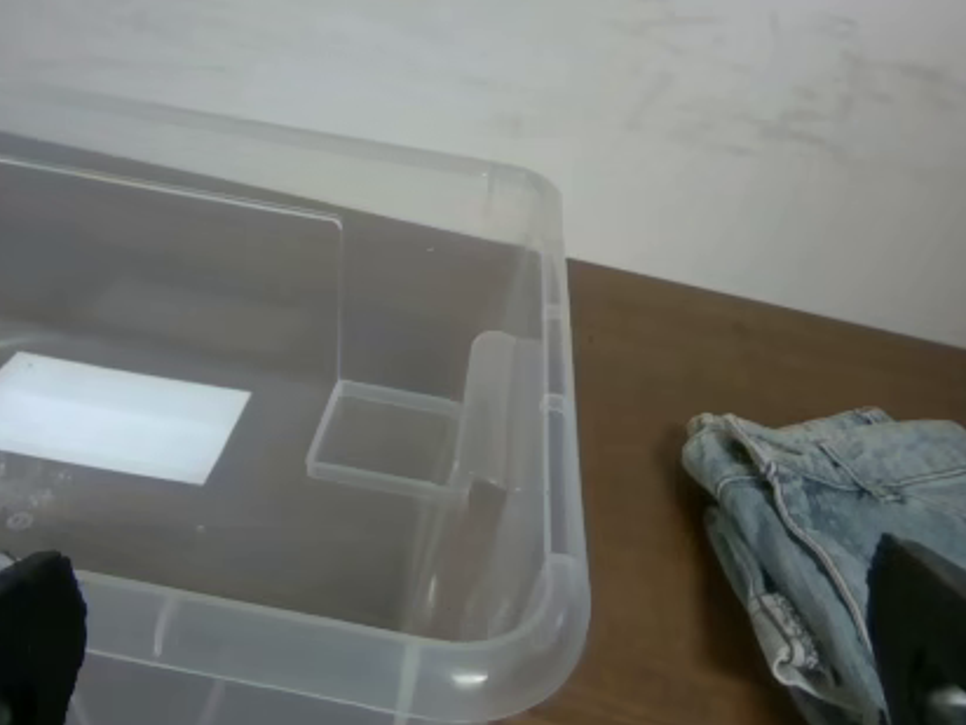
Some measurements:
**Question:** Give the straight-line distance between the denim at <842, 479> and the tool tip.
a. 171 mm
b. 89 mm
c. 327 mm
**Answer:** c. 327 mm

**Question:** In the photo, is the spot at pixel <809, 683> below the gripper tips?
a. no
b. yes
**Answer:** b. yes

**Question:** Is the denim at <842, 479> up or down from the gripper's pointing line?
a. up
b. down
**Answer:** b. down

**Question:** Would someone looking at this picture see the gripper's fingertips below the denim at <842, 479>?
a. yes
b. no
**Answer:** a. yes

